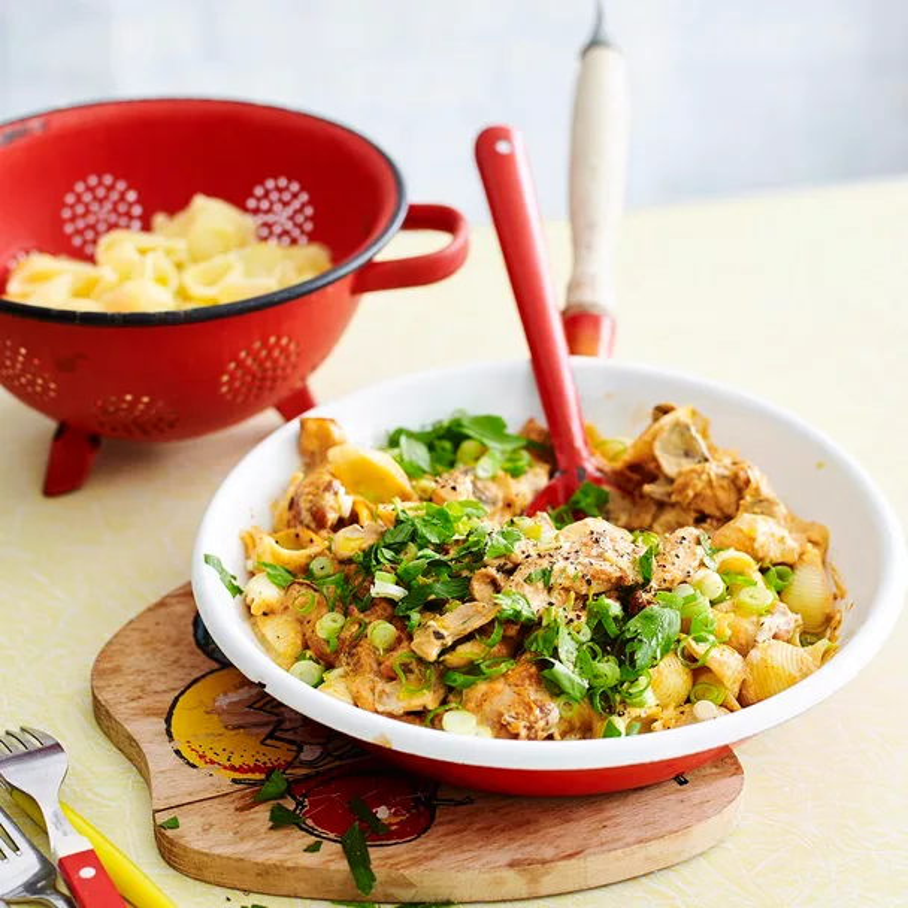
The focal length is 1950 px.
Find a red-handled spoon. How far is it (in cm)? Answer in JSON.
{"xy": [536, 311], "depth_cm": 78.1}
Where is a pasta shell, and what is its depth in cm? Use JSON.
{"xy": [369, 474], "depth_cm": 73.3}
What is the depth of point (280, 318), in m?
0.764
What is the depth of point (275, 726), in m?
0.683
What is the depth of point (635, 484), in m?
0.759
